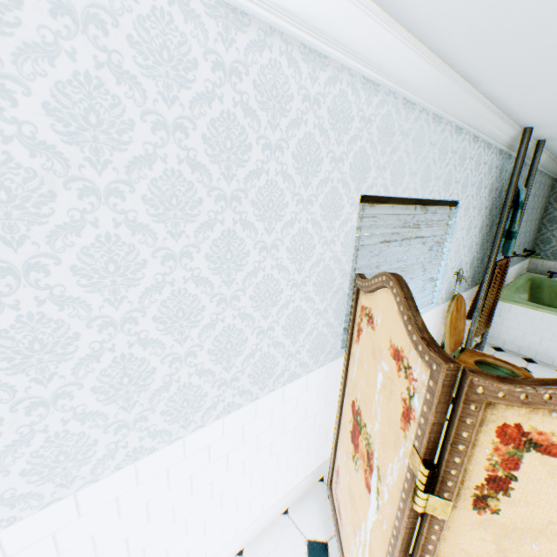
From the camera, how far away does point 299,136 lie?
1.35 metres

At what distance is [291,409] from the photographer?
6.22 ft

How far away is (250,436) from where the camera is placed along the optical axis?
1.68 meters

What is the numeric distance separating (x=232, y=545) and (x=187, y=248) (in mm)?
2000

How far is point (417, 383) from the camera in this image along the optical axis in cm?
102

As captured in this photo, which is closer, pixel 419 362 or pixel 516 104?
pixel 419 362

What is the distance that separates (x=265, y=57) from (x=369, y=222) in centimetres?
120

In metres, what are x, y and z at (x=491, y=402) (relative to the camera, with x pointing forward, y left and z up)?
(0.80, -0.61, -0.36)

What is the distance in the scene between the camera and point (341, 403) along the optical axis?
2004mm

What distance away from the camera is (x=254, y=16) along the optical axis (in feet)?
3.47

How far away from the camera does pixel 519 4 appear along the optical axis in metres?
1.26

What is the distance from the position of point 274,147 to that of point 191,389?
1.19m

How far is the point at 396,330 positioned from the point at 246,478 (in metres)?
1.38

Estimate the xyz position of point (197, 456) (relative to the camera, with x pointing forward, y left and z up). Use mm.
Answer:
(1448, 423, -926)

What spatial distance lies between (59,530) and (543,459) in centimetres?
170

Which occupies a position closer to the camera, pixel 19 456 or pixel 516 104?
pixel 19 456

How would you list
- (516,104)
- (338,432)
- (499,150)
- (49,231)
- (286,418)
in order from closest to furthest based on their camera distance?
1. (49,231)
2. (286,418)
3. (338,432)
4. (516,104)
5. (499,150)

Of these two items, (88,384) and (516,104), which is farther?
(516,104)

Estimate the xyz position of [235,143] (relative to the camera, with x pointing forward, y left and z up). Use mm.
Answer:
(1149, 178, 559)

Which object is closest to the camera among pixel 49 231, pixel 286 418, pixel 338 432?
pixel 49 231

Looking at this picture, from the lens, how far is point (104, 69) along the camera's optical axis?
83 cm

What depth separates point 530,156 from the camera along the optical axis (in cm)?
408

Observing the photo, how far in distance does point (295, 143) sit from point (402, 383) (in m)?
1.18
